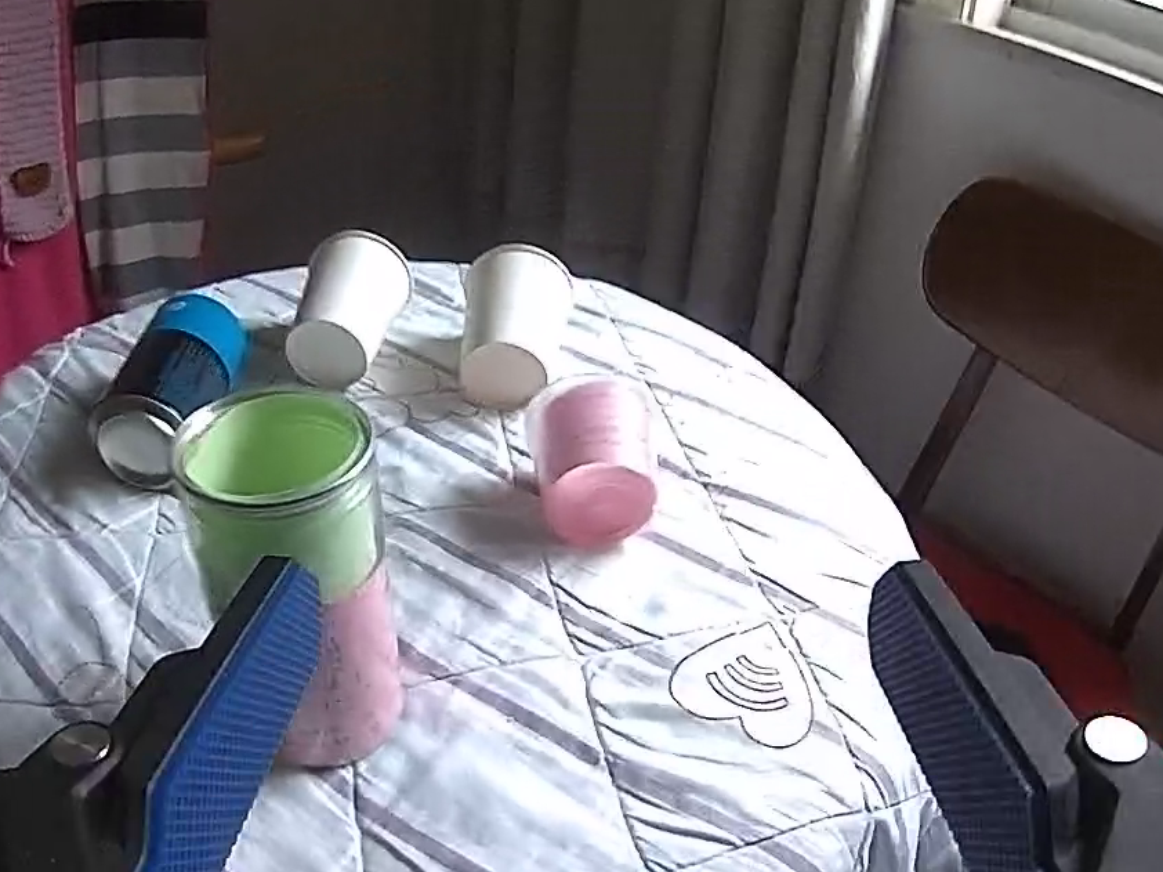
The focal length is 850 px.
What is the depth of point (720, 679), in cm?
33.3
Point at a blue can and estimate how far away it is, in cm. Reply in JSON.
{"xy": [188, 355], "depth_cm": 41.5}
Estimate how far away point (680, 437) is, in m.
0.48
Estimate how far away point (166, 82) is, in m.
1.02
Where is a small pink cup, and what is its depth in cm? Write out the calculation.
Position in the image: (587, 430)
Endpoints: (582, 379), (603, 546)
Apparent span = sqrt((603 - 582)**2 + (546 - 379)**2) = 168 px
True span ~ 8.2 cm
Depth = focal length * true span / apparent span = 850 * 8.2 / 168 = 41.5 cm
